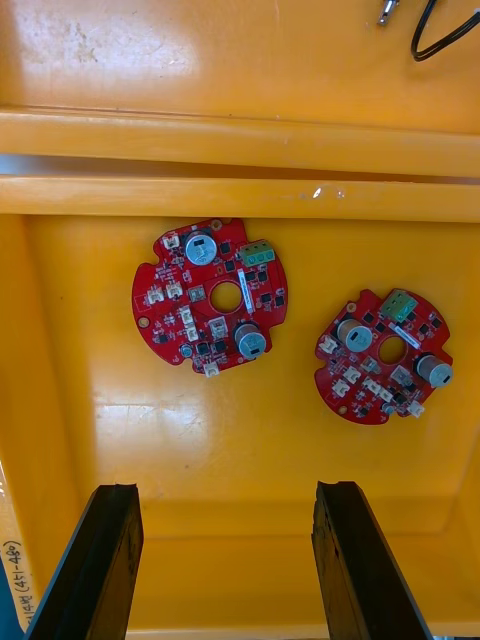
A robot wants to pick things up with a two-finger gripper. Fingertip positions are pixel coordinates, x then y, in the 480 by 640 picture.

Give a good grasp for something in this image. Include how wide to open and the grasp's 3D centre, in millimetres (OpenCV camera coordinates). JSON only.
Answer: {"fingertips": [[335, 420], [448, 343]], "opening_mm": 89, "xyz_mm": [106, 48, 260]}

